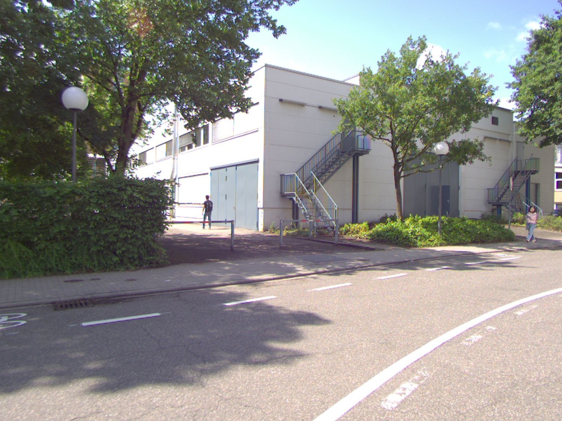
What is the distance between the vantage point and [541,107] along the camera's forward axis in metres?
25.6

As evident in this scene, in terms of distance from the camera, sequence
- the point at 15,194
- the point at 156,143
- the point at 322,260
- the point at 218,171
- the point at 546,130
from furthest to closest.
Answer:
the point at 156,143, the point at 546,130, the point at 218,171, the point at 322,260, the point at 15,194

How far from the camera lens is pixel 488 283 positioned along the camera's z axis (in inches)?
307

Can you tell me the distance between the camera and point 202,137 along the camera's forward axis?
2766cm

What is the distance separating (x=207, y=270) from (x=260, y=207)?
10.9 m

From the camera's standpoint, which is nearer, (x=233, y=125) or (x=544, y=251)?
(x=544, y=251)

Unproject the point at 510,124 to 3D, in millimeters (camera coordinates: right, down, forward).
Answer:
(17811, -6461, 31807)

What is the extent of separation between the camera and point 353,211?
71.4 feet

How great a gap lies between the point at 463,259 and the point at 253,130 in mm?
11931

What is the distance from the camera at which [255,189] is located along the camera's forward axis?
19.6 m

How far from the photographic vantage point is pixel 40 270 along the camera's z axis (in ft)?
25.9

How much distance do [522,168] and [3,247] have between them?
3421 centimetres

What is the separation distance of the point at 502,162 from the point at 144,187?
30.3m

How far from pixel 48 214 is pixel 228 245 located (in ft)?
17.7

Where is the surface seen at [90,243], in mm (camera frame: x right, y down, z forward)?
(-4087, 673, 8369)

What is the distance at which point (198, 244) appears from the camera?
12784mm

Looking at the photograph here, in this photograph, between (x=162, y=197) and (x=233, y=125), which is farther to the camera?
(x=233, y=125)

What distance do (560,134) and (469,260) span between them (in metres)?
22.9

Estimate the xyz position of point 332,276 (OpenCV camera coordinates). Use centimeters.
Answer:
(108, 133, 850)

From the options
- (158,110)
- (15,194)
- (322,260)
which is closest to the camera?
(15,194)

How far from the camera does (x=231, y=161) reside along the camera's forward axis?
70.9 ft

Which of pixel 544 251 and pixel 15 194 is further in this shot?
pixel 544 251

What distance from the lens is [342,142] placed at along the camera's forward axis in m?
22.2
